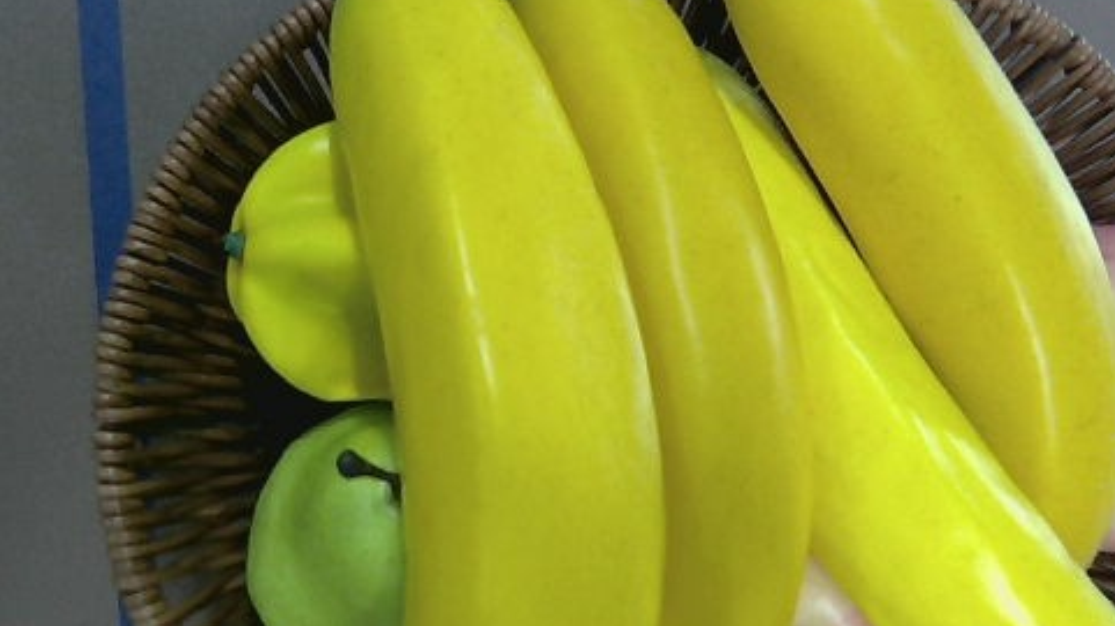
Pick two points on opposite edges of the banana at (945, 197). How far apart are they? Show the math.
Real size ≈ 4.2 cm
Opposite edges: (861, 248), (1044, 139)
Size in the image = √((1044 - 861)² + (248 - 139)²) = 213 px
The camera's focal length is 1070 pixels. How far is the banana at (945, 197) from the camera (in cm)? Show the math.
Depth = focal length · real size / size in the image = 1070 · 4.2 / 213 = 21.1 cm
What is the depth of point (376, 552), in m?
0.197
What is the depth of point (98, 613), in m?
0.267
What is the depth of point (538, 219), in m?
0.173
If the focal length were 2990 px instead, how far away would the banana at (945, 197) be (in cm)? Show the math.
Depth = focal length · real size / size in the image = 2990 · 4.2 / 213 = 59.0 cm
